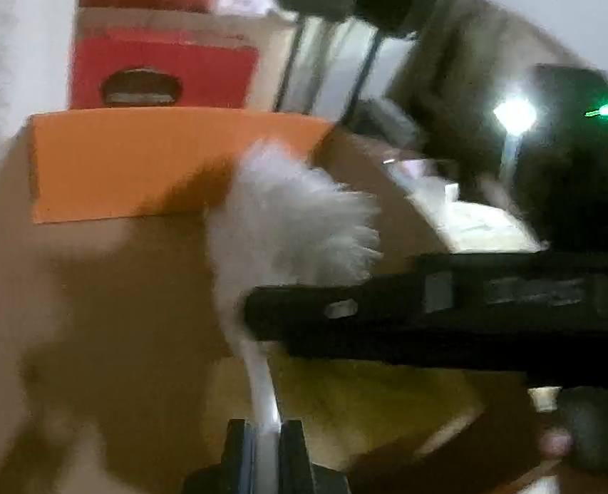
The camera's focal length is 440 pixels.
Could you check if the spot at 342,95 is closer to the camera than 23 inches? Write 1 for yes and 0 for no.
0

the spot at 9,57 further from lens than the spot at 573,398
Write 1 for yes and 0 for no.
1

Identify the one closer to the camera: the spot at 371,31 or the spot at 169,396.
Pretty sure it's the spot at 169,396.

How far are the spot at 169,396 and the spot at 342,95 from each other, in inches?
Roughly 45.4 inches.

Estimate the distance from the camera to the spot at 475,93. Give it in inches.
I'd estimate 41.9 inches.

